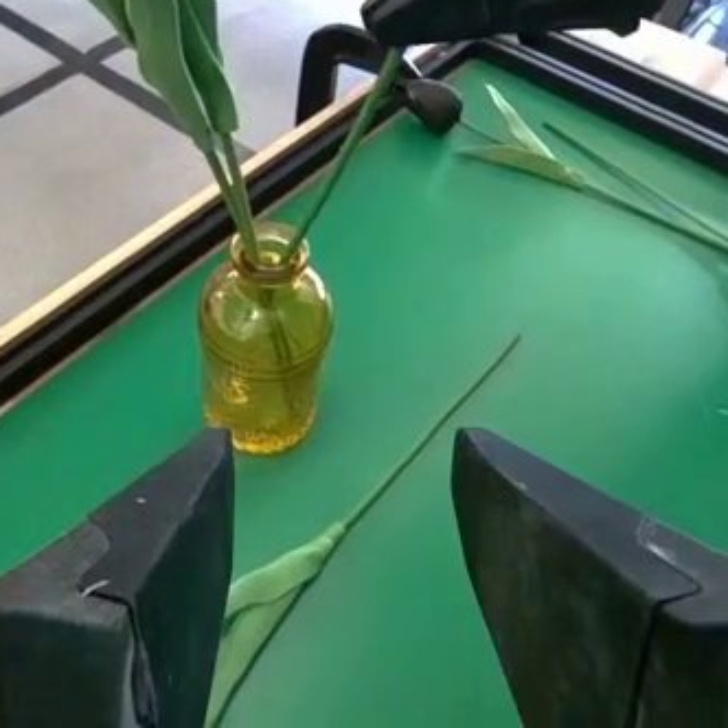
Suppose the picture is drawn on a screen starting at its top row. Which shows up first, the stem at pixel <387, 77> or the yellow vase at pixel <264, 301>?
[a] the yellow vase
[b] the stem
Answer:
[b] the stem
Which direction should a lid resting on the yellow vase at pixel <264, 301> be shifted in the image to cover the stem at pixel <387, 77> instead, left or right?
[a] left
[b] right
Answer:
[b] right
From the camera, which is not to the right of the other, the yellow vase at pixel <264, 301> or the stem at pixel <387, 77>?
[a] the stem
[b] the yellow vase
Answer:
[b] the yellow vase
